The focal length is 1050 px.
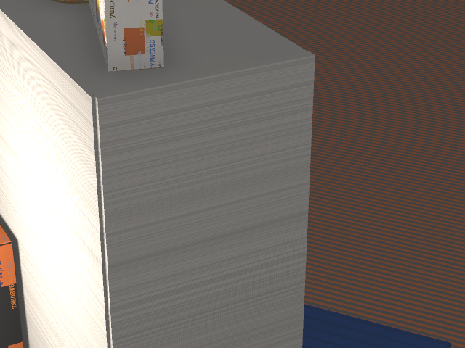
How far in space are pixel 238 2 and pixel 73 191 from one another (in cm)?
429.6

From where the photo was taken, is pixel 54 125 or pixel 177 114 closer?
pixel 177 114

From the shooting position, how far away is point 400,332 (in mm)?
1603

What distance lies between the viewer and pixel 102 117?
962 millimetres

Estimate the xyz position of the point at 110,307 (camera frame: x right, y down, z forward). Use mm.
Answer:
(-123, 134, 1059)

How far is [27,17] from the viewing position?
3.757 ft

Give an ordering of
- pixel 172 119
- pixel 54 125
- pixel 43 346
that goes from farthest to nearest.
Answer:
pixel 43 346
pixel 54 125
pixel 172 119

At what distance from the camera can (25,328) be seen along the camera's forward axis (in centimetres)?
141.3

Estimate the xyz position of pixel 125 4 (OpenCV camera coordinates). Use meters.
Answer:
(-0.100, -0.158, 0.981)

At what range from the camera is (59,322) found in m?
1.244

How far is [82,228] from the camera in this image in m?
1.072

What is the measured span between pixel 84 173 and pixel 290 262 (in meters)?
0.264

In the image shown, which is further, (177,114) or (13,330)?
(13,330)

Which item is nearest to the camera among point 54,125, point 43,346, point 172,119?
point 172,119

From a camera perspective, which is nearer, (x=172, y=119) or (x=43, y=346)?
(x=172, y=119)

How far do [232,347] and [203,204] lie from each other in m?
0.195

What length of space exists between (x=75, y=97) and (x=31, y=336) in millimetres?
504

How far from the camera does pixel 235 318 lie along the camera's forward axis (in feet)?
3.768

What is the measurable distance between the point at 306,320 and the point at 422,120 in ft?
8.265

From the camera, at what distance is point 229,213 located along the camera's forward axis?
108.2cm

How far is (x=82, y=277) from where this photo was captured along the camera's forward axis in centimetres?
111.2

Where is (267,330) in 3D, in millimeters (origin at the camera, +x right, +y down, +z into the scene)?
(40, 176, 1180)

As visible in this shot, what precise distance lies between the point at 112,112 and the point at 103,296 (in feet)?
0.668
